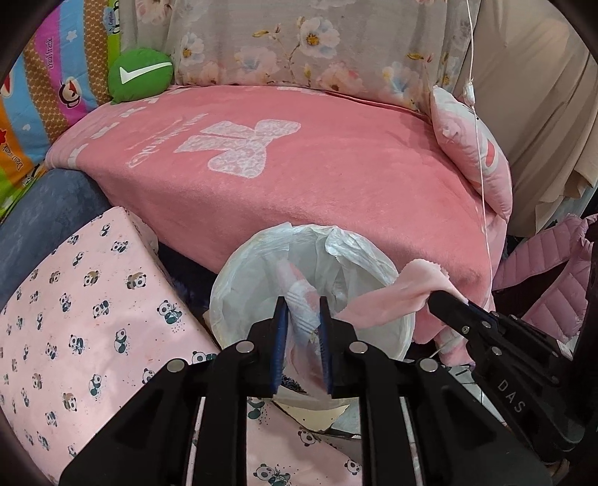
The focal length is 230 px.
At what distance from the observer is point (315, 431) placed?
34.6cm

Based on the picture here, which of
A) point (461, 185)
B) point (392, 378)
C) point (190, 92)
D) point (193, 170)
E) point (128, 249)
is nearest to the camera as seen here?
point (392, 378)

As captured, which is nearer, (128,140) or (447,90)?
(128,140)

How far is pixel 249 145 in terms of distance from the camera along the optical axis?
42.4cm

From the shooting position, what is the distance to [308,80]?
2.394ft

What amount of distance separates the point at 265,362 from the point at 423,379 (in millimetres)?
55

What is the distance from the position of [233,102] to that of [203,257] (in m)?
0.492

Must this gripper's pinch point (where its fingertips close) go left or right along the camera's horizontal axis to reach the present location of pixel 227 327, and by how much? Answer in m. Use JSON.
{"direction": "left", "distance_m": 0.083}

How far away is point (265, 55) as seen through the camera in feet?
2.152

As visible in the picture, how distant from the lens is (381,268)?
0.308m

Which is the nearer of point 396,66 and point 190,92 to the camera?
point 396,66

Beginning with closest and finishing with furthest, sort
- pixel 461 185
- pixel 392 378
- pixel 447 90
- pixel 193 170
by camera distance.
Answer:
pixel 392 378, pixel 193 170, pixel 461 185, pixel 447 90

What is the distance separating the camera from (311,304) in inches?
4.78

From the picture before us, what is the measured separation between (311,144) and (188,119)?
36.4 centimetres

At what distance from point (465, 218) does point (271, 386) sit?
476 mm

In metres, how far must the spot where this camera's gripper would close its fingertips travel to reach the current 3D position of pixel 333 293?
0.282

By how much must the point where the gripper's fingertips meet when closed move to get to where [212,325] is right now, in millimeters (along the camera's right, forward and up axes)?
(-101, 98, -53)

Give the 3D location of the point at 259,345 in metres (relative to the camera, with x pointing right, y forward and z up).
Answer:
(-0.018, 0.084, -0.040)

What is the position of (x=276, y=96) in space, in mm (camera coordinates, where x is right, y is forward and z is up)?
(-96, 664, 508)

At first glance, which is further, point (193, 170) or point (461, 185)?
point (461, 185)

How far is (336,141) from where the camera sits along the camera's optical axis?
47.7cm

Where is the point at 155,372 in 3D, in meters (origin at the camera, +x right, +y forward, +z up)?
(-0.168, 0.190, -0.144)

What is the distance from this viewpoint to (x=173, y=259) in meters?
0.528

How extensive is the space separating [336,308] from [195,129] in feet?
1.700

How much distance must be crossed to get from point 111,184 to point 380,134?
2.305 ft

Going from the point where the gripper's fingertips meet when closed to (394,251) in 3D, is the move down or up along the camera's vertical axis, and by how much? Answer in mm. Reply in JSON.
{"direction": "up", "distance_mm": 26}

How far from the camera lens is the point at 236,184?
0.347 metres
